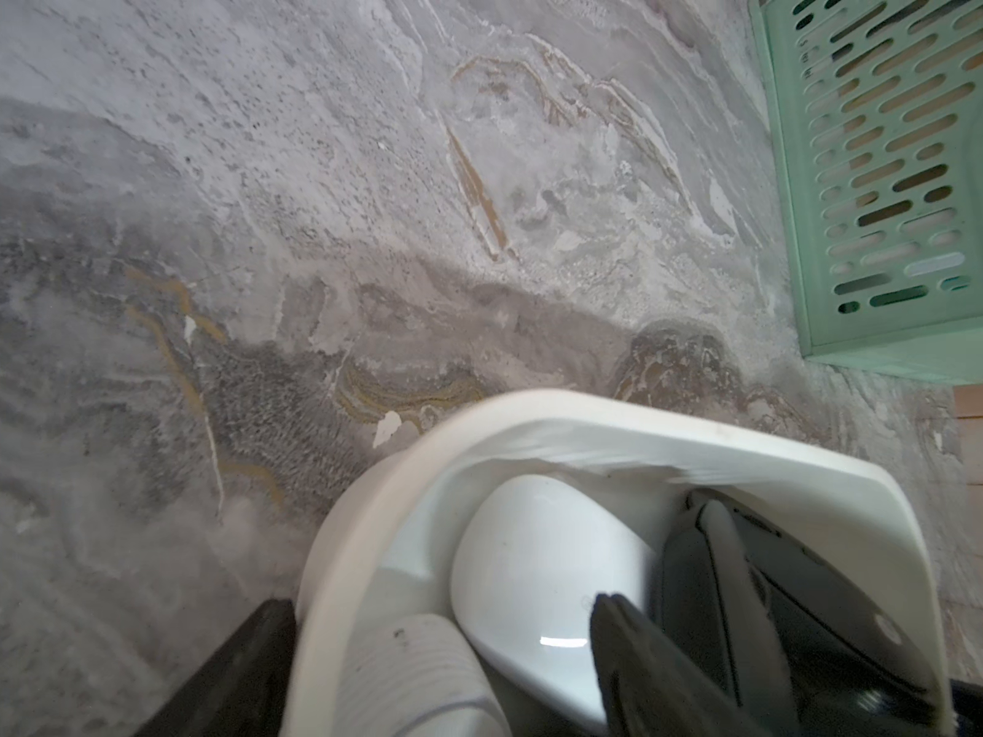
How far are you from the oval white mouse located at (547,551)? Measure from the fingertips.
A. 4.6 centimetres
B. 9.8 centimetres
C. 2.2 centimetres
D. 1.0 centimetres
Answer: A. 4.6 centimetres
